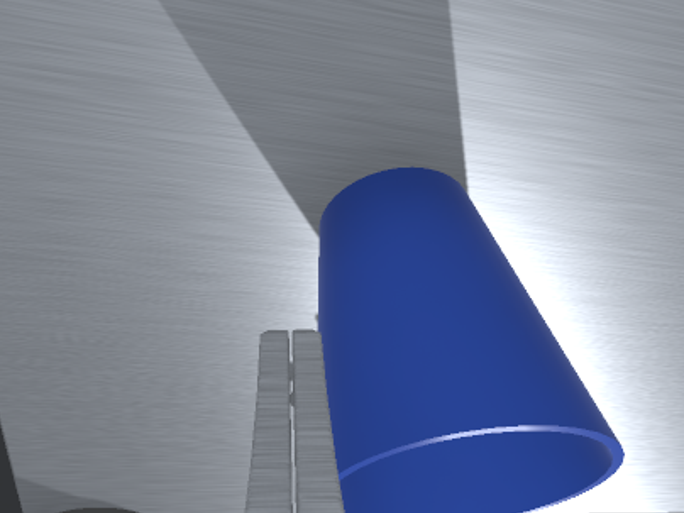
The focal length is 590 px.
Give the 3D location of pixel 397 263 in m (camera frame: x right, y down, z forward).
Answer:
(0.017, 0.002, 0.190)

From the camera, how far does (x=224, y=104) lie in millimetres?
188

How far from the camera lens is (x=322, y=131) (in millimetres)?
203

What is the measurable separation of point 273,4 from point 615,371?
0.325 m

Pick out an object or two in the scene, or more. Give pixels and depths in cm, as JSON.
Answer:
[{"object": "cup", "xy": [444, 366], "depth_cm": 16.1}]

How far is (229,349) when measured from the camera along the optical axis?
309mm

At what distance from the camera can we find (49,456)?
387 millimetres

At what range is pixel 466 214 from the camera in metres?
0.212

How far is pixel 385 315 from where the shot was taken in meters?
0.178

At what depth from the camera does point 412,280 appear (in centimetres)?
18.3

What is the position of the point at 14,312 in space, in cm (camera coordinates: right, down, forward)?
(-15.0, 2.6, 25.9)

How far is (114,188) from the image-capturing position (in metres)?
0.210
